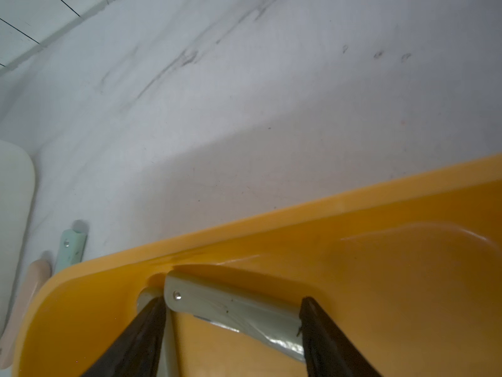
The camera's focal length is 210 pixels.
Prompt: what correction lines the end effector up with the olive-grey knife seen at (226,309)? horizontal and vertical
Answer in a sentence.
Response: That's 0.4 centimeters left and 1.0 centimeters down.

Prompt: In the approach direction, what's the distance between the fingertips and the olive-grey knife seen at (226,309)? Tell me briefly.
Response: Around 0.6 centimeters to go.

